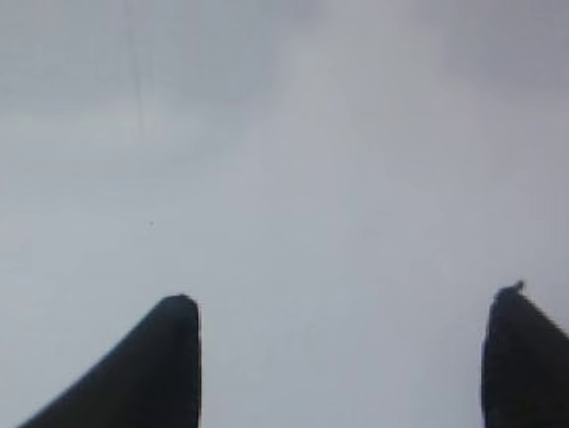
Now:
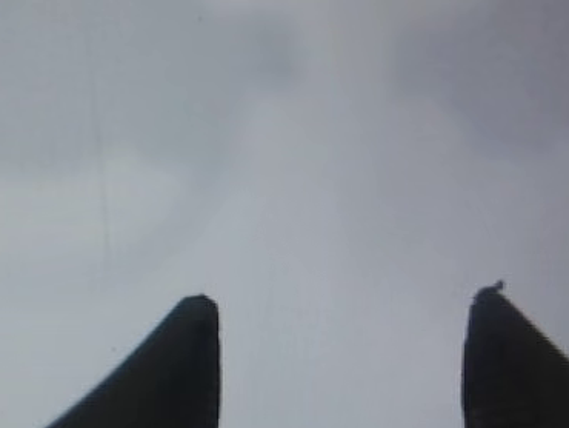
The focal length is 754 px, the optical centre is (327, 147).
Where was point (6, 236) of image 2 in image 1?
[34, 108]
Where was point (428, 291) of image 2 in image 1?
[473, 169]
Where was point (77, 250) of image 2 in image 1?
[108, 124]
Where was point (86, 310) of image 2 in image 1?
[120, 185]
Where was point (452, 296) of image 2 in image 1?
[499, 174]
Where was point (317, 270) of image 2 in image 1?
[357, 146]
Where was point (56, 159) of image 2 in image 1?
[81, 27]
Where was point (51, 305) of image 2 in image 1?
[84, 180]
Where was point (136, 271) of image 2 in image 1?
[169, 146]
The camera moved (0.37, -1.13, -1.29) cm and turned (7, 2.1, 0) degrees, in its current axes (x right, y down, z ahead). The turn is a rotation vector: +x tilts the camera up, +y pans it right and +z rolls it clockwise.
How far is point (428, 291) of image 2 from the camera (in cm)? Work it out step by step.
Match in image 1: (473, 169)
Lens distortion: small
With the camera's turn undone = (473, 169) rotated by (-7, -2.1, 0) degrees = (446, 262)
Disparity in y = 262 - 291 = -29 px
Pixels from centre = 262 - 147 = 115 px
Depth = (focal length × move down - pixels from centre × move ahead) / disparity = (754 × (-1.13) - 115 × (-1.29)) / (-29) = (-852.02 - (-148.35)) / (-29) = -703.67 / (-29) = 24.3 cm
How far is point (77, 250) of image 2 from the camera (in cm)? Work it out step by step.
Match in image 1: (108, 124)
Lens distortion: small
With the camera's turn undone = (108, 124) rotated by (-7, -2.1, 0) degrees = (77, 217)
Disparity in y = 217 - 250 = -33 px
Pixels from centre = 217 - 147 = 70 px
Depth = (focal length × move down - pixels from centre × move ahead) / disparity = (754 × (-1.13) - 70 × (-1.29)) / (-33) = (-852.02 - (-90.3)) / (-33) = -761.72 / (-33) = 23.1 cm
